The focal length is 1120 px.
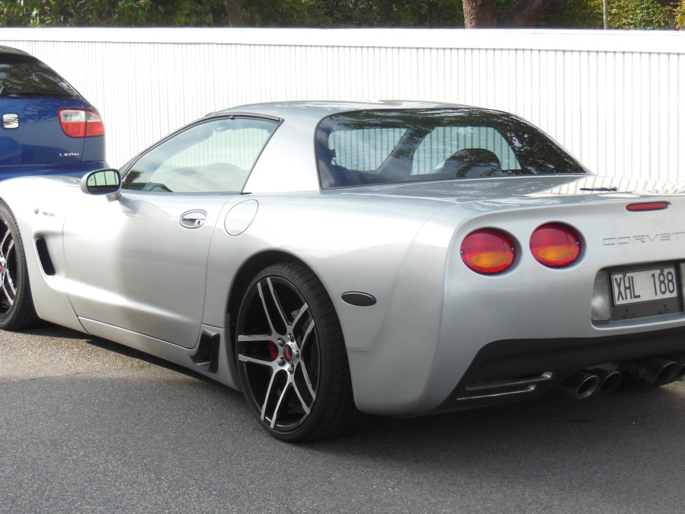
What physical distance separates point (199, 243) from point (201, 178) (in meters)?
0.49

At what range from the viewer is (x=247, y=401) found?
4.75 metres

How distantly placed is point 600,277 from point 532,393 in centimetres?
48

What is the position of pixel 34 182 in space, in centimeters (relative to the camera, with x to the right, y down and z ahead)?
(-172, -41, 632)

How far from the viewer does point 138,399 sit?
520 cm

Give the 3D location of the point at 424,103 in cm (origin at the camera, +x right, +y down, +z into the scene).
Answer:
(40, -75, 546)

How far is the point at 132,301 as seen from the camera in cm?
533

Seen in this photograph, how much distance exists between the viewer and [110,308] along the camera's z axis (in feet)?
18.1

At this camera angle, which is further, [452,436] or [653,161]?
[653,161]

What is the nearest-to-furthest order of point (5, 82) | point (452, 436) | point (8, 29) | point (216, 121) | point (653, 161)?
point (452, 436) → point (216, 121) → point (653, 161) → point (5, 82) → point (8, 29)

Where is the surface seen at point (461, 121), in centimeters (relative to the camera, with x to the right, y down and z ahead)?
(55, -62, 513)

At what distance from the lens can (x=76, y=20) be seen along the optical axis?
902 inches

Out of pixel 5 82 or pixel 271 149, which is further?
pixel 5 82

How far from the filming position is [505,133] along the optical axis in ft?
17.2

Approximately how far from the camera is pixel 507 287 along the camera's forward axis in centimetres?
378

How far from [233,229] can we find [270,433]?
33.7 inches

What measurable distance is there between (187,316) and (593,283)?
1.91m

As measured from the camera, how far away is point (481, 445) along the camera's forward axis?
4460 mm

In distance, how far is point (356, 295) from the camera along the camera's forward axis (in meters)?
4.03

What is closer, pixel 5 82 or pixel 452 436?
pixel 452 436

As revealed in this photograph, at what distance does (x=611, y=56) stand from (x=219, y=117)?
3363mm

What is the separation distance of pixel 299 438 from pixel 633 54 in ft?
14.1

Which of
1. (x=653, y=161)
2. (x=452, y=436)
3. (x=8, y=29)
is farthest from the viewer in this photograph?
(x=8, y=29)
